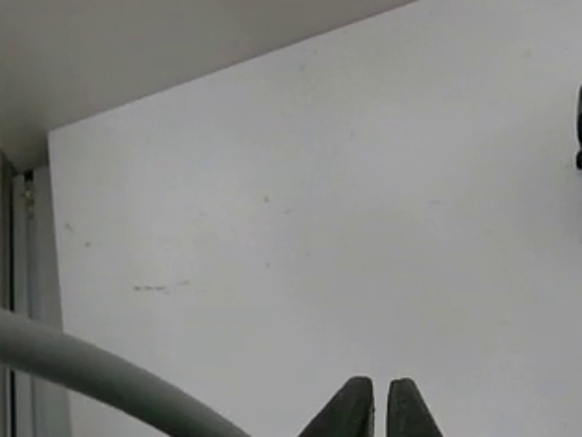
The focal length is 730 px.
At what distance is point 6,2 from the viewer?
65.8cm

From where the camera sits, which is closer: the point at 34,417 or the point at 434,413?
the point at 434,413

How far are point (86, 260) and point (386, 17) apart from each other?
1.208 ft

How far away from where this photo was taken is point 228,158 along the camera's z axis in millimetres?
617

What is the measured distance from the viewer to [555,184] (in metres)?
0.490

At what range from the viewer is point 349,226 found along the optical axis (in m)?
0.516

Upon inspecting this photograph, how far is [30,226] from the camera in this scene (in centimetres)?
63.4

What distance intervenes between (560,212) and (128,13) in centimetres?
42.0

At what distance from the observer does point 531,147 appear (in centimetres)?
52.6

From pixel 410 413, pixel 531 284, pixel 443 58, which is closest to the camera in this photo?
pixel 410 413

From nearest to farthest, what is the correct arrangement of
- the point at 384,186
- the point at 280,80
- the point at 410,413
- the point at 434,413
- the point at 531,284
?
the point at 410,413 → the point at 434,413 → the point at 531,284 → the point at 384,186 → the point at 280,80

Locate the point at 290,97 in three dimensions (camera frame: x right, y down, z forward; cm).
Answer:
(0.1, -10.5, 66.3)

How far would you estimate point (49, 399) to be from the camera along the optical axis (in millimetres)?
474

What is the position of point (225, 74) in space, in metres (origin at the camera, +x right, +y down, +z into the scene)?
(-0.059, -0.133, 0.721)

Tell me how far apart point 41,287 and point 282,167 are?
0.200 m

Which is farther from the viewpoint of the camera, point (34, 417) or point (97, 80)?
point (97, 80)

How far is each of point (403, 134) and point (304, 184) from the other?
8.9 cm

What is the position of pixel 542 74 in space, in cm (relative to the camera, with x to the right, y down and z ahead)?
(20.6, -11.9, 59.0)

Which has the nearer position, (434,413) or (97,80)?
(434,413)

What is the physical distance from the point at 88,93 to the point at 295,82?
0.192 m

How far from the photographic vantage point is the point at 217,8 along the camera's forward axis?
70.1 cm

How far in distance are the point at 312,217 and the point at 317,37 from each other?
0.262 m

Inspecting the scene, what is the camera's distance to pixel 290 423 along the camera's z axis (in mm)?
406
